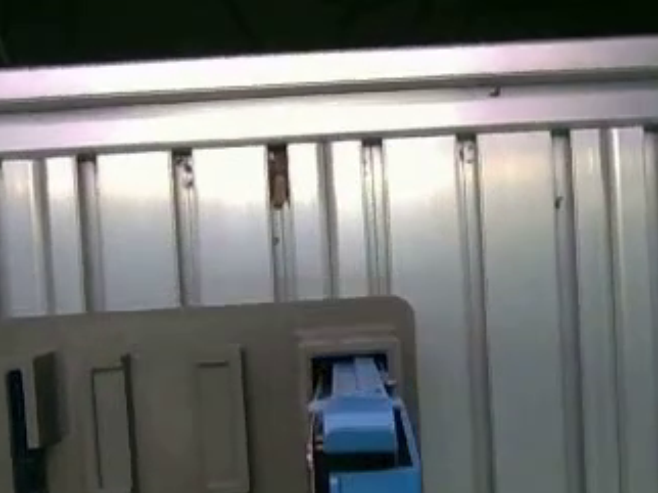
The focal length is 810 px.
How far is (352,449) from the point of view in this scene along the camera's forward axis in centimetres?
17.8

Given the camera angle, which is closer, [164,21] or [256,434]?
[256,434]

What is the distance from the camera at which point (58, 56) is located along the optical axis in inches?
47.16

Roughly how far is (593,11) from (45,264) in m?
1.034

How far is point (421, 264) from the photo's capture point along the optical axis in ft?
1.130

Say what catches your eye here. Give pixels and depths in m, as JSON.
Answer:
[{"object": "disk", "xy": [364, 477], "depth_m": 0.182}]

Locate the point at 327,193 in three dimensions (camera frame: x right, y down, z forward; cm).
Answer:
(0.0, -2.2, 34.7)

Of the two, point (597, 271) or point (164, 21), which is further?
point (164, 21)

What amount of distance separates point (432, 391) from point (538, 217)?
0.285ft

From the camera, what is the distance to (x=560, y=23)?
1.180 m

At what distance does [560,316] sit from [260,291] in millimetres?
129

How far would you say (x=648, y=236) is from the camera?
0.347 m

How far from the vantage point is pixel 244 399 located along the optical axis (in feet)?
1.075

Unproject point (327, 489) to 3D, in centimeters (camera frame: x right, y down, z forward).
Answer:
(0.0, 5.6, 18.4)

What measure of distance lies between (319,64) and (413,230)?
8.0 centimetres

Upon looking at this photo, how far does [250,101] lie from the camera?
347 mm

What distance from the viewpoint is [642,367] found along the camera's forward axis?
0.343m
